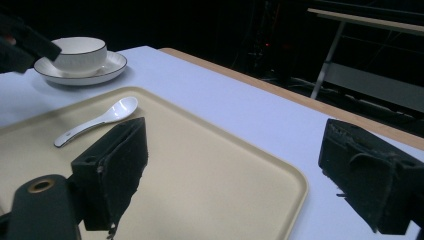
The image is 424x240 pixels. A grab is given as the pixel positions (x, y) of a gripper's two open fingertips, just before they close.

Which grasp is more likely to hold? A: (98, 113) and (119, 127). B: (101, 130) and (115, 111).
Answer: A

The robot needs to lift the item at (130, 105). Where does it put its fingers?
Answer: [[110, 105], [137, 121]]

